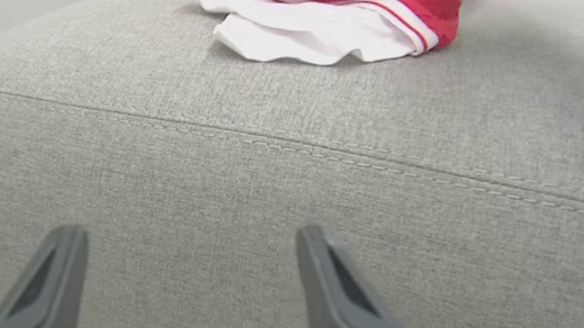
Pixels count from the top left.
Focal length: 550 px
Operator: am i right that the spot at (235, 103) is further from camera than the spot at (60, 25)
Answer yes or no.
Robot: No.
Operator: am i right that the spot at (1, 239) is further from camera than the seat near (390, 184)
Answer yes or no.
Robot: Yes.
Operator: Please tell me the depth of the spot at (126, 93) as seen from the camera.
Robot: 284 mm.
Operator: what depth is the spot at (243, 226) at
Robot: 256 mm.
Operator: Checking: how far is the spot at (152, 167) from my camera right now?
Robot: 265 mm.
Operator: Distance, the spot at (152, 167) to the spot at (126, 93)?
Robot: 47 mm.
Operator: Calculate the distance from the spot at (60, 25) to the seat near (390, 184).
Robot: 244 mm.
Operator: Range to the spot at (1, 181)?
Robot: 283 mm.
